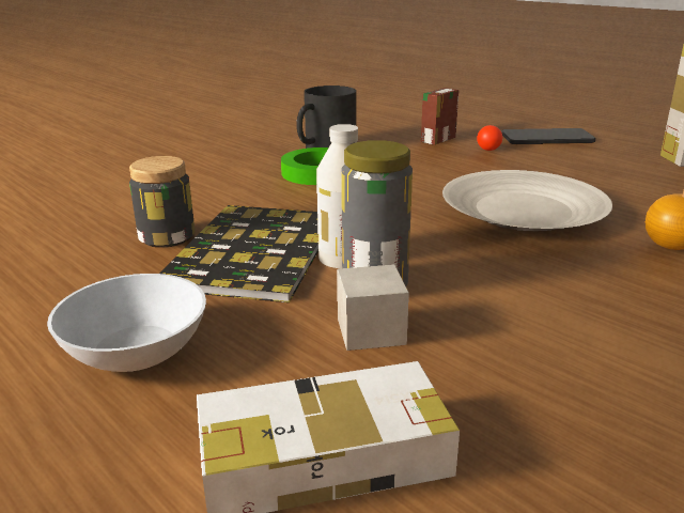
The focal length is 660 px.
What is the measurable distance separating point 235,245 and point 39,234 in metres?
0.27

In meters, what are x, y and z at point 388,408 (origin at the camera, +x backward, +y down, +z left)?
(-0.451, 0.104, -0.032)

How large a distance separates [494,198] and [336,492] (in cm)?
58.3

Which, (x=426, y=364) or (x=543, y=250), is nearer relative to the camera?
(x=426, y=364)

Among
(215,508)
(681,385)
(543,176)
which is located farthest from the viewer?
(543,176)

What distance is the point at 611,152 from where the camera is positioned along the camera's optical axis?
1.12 meters

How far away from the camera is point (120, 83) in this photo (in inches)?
66.39

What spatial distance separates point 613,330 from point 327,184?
31.7cm

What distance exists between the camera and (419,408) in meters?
0.45

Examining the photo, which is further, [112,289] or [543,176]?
[543,176]

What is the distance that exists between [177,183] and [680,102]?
2.592 feet

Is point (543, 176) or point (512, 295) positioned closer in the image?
point (512, 295)

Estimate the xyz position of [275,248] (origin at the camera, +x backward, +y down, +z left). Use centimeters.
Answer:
(-75.5, -0.9, 7.7)

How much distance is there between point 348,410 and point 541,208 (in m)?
0.53

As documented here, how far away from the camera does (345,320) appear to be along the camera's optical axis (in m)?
0.58

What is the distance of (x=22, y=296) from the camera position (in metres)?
0.68

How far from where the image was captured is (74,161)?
1.10 meters

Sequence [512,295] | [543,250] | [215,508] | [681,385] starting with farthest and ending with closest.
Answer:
[543,250], [512,295], [681,385], [215,508]

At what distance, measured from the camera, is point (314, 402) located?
1.501 ft

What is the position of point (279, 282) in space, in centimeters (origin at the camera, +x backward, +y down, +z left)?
(-68.0, 2.7, 6.5)

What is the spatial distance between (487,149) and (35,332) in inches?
30.62

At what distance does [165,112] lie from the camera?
1.40m

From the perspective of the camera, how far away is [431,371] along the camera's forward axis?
55.9cm
